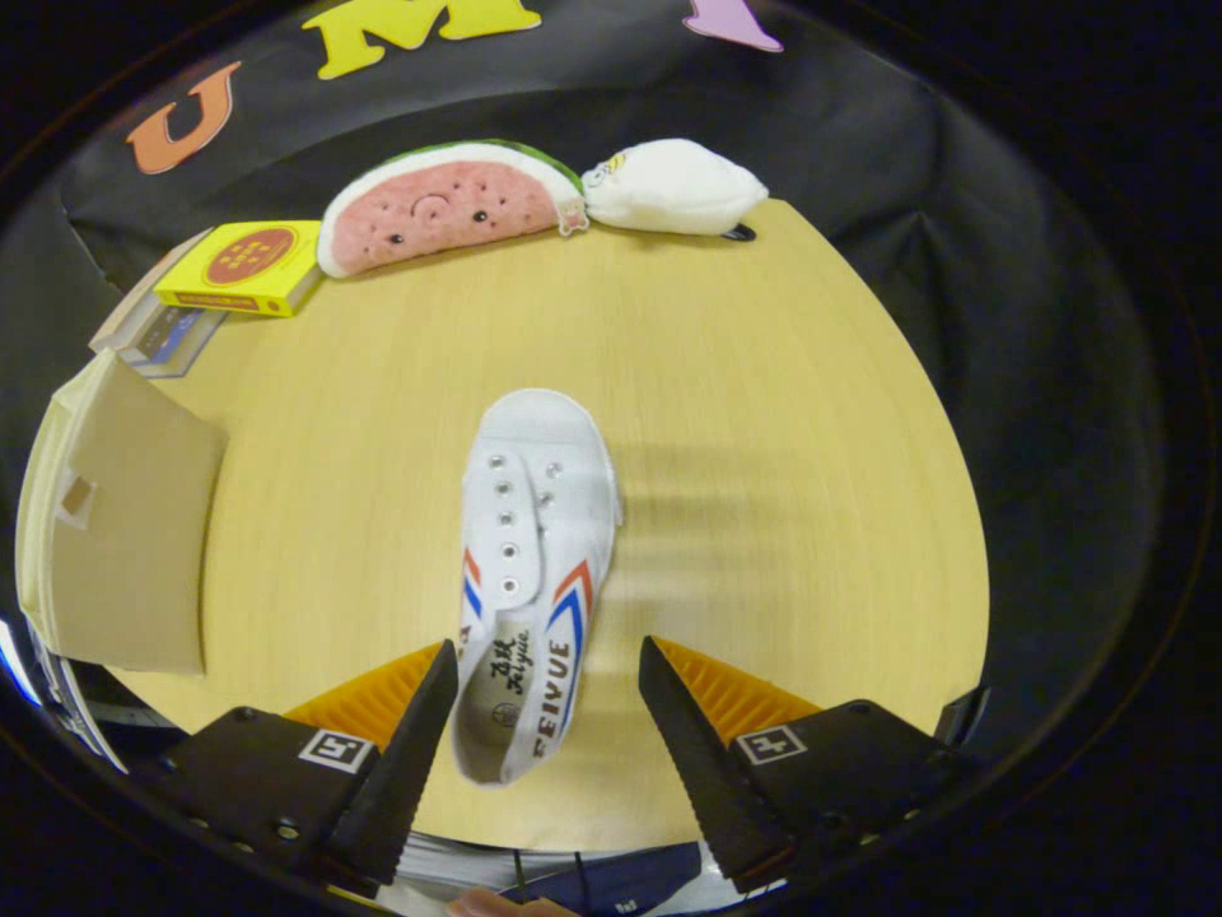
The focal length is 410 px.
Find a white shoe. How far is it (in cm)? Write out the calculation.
Pixel: (540, 479)
Edge pixels: (463, 584), (598, 591)
Span in the image = √((598 - 463)² + (591 - 584)²) = 135 px
True span ≈ 6.0 cm
Distance from the camera = focal length · true span / span in the image = 410 · 6.0 / 135 = 18.2 cm
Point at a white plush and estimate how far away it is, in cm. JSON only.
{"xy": [665, 189], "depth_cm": 28.7}
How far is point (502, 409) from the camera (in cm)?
21.7
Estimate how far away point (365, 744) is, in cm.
6.6
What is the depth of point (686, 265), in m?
0.34
